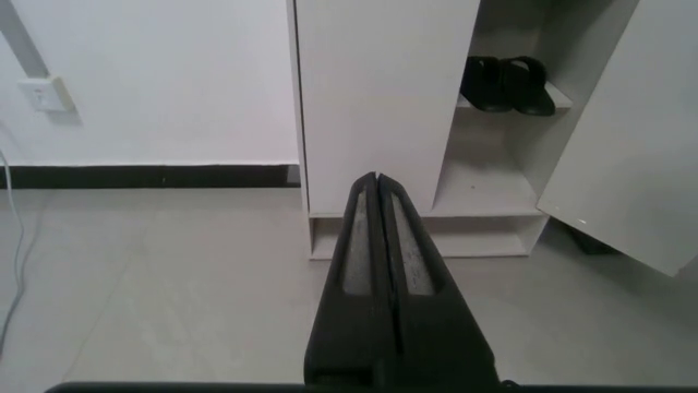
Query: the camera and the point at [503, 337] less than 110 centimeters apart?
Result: Yes.
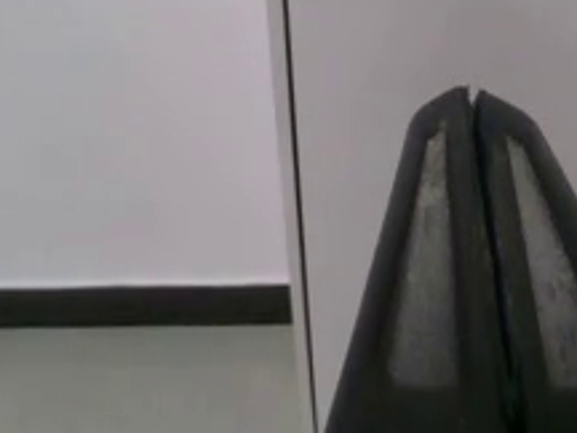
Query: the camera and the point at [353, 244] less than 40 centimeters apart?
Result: No.
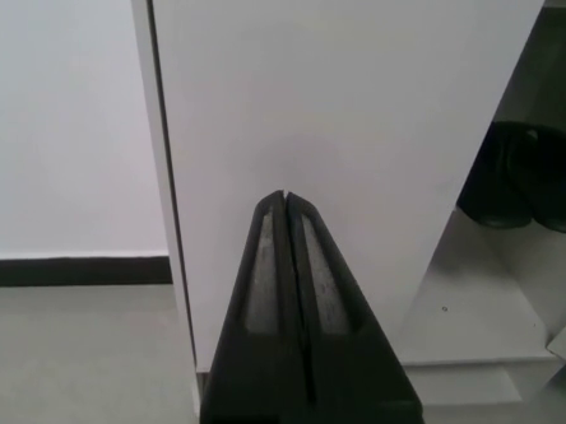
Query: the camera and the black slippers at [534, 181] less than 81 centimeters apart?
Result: Yes.
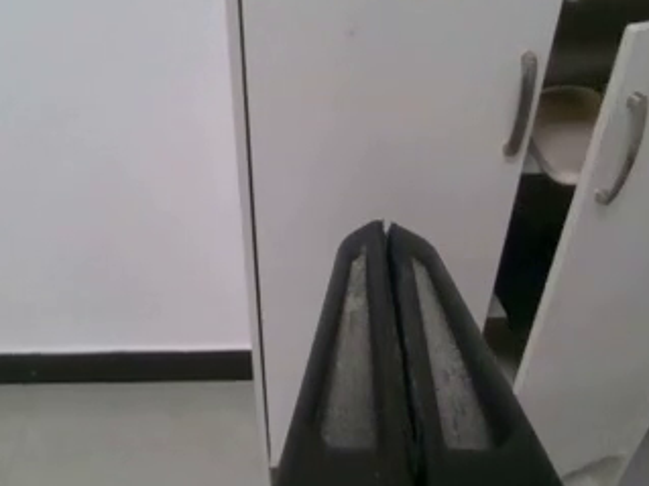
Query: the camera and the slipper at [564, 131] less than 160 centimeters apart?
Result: Yes.
